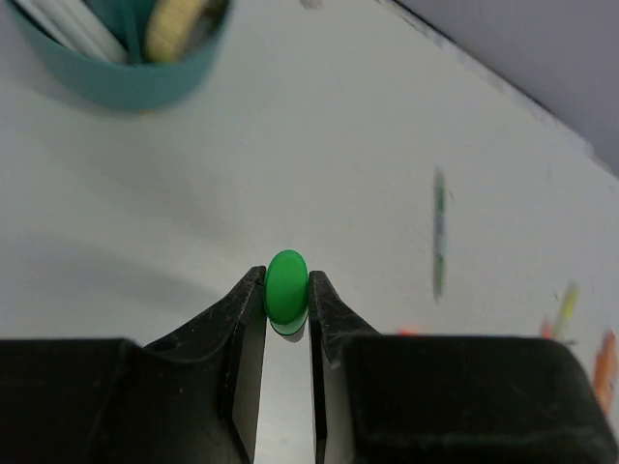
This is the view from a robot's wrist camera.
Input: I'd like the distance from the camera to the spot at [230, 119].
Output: Maybe 35.6 centimetres.
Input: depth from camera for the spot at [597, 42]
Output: Around 42.3 centimetres.
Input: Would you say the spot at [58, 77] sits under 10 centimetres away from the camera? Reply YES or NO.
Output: NO
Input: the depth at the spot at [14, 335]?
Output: Around 27.8 centimetres.
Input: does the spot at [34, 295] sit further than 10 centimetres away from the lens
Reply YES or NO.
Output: YES
